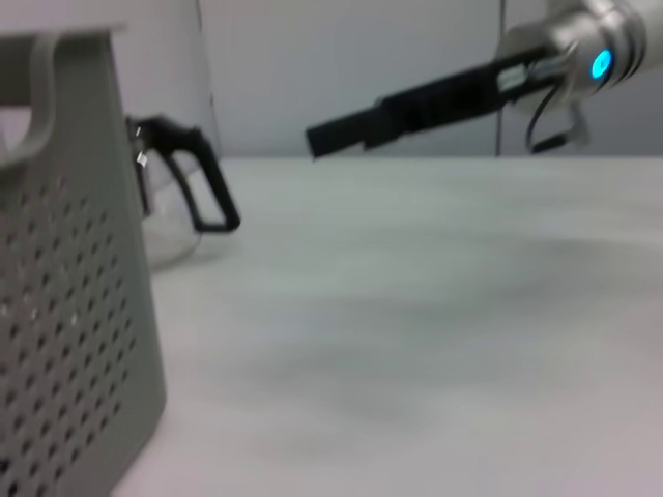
what is distance between the surface at column 240, row 125 and the surface at column 202, row 198
=> About 10 inches.
I'd like the distance from the camera to the surface at column 253, row 300.
=> About 18 inches.
Which object has the greater depth, the surface at column 240, row 125 or the surface at column 117, row 100?
=> The surface at column 240, row 125.
quick q: the surface at column 84, row 421 farther from cam than the surface at column 202, row 198? Return a boolean.
=> False
Tell me how far into the scene the surface at column 349, row 186 sits, measured from the camera.
=> About 28 inches.
Along the viewing direction, how far away is the surface at column 226, row 30?
=> About 33 inches.
Now find how far the surface at column 226, row 30 is from the surface at column 84, row 421.
=> About 27 inches.
